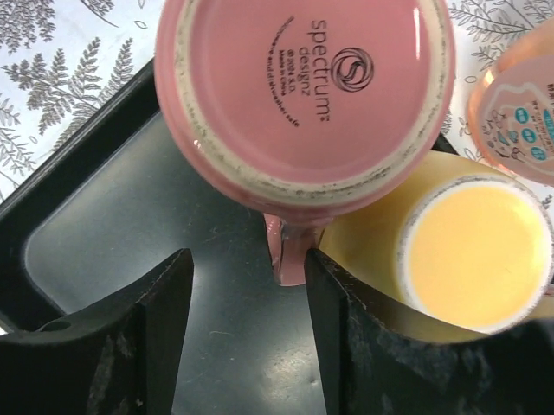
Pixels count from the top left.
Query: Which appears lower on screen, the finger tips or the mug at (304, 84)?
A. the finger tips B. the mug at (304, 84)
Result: A
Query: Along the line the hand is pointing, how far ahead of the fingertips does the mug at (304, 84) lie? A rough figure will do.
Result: 1 cm
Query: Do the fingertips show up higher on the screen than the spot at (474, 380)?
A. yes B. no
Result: A
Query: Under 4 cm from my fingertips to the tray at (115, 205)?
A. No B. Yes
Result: A
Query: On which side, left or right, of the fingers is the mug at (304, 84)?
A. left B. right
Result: B
